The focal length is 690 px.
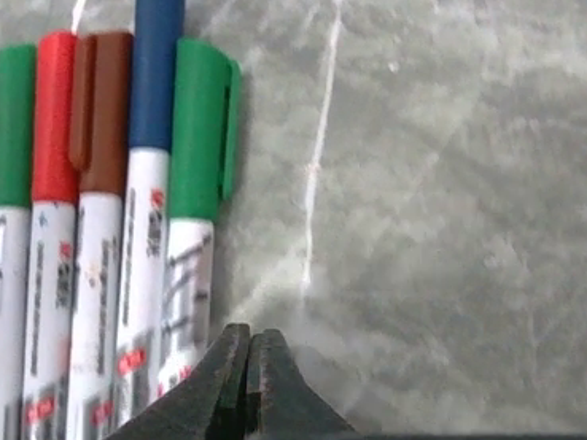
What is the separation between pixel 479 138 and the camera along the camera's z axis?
0.489 ft

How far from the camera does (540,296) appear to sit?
14.0cm

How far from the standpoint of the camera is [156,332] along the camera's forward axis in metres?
0.152

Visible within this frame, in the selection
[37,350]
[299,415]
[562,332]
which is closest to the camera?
[299,415]

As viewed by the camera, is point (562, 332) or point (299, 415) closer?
point (299, 415)

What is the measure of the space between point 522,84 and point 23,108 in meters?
0.117

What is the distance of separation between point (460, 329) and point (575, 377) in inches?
0.94

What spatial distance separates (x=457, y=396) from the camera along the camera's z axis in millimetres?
141

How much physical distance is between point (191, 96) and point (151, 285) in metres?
0.043

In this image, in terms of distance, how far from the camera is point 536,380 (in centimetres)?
13.7

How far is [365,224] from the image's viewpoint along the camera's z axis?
15.2 cm

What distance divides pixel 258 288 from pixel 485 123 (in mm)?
61

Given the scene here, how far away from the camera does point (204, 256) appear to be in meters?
0.154

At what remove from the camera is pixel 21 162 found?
16.9 centimetres

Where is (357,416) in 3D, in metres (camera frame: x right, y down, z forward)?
(0.014, 0.042, 0.145)

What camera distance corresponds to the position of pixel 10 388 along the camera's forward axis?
0.524ft

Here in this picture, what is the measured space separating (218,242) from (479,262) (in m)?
0.059

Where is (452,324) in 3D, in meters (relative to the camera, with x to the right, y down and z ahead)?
(0.033, 0.022, 0.143)

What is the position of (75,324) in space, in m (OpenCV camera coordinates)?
(-0.050, 0.024, 0.157)

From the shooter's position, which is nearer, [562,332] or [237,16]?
[562,332]

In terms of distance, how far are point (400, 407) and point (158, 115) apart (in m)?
0.084

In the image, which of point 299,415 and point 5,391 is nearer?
point 299,415

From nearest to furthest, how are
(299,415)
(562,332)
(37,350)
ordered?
(299,415), (562,332), (37,350)
